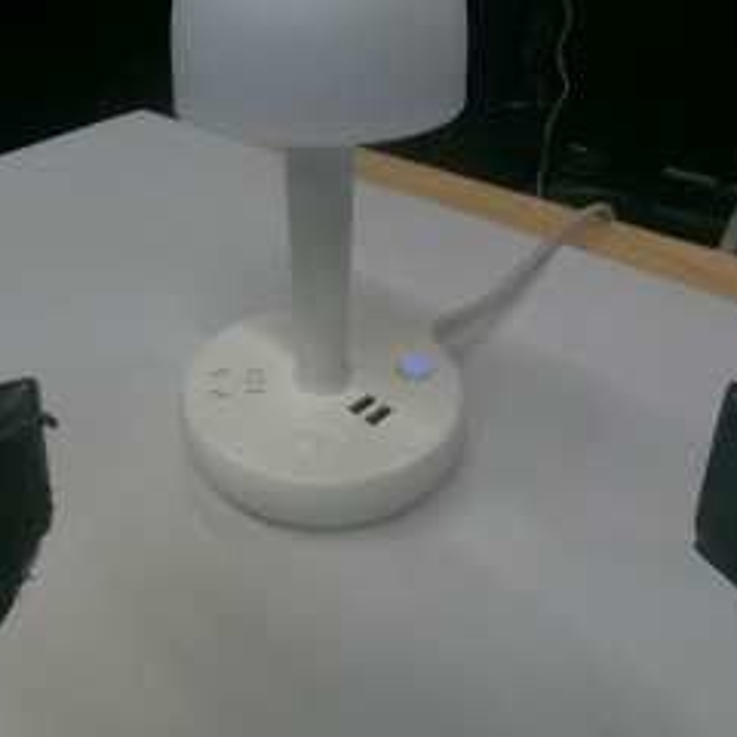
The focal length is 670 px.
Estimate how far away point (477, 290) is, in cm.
38.1
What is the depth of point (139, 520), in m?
0.26
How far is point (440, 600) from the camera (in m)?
0.23
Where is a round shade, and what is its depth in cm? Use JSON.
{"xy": [302, 72], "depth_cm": 16.7}
